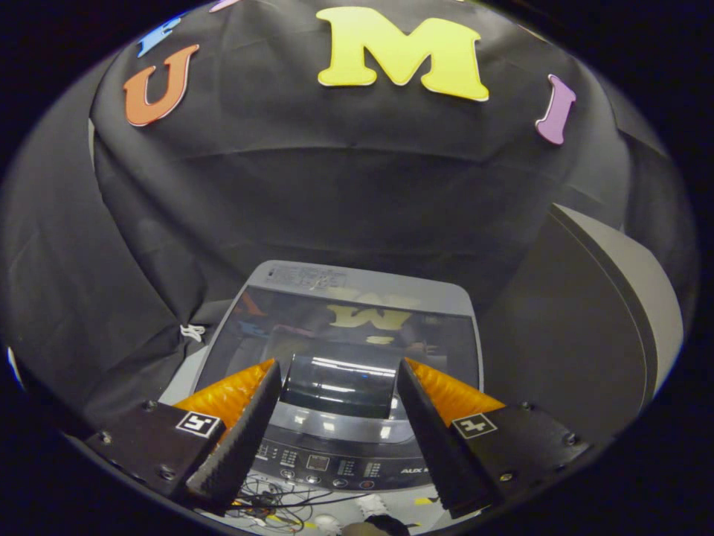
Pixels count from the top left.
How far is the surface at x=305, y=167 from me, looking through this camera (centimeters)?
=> 51
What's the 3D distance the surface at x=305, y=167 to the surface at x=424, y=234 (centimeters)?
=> 38
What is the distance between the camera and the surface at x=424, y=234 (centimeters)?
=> 65
